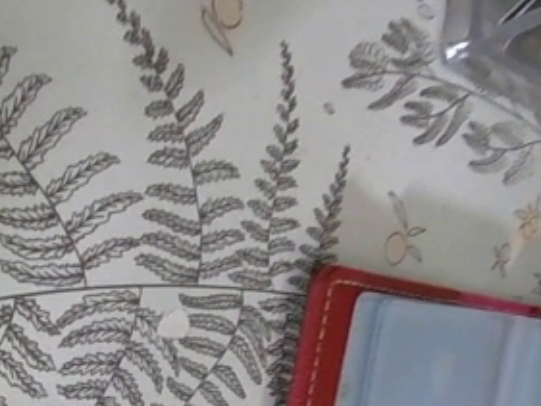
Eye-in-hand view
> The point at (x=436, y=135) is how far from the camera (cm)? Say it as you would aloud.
Nineteen centimetres.
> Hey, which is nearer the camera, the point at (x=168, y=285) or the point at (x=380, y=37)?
The point at (x=168, y=285).
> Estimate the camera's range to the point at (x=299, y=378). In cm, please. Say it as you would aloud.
Fifteen centimetres.
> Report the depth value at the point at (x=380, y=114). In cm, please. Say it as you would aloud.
Eighteen centimetres.
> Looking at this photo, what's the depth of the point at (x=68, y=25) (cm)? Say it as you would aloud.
Twelve centimetres.
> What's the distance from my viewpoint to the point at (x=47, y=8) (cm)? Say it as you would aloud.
Eleven centimetres.
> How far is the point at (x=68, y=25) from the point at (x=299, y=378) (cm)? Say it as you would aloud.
Eight centimetres.
